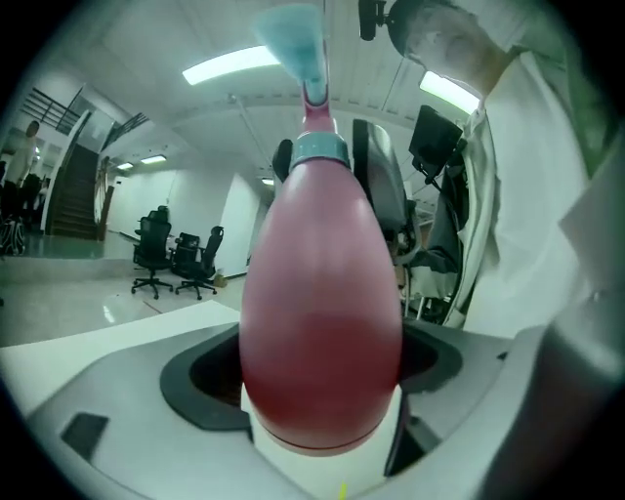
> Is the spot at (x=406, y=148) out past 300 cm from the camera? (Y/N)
N
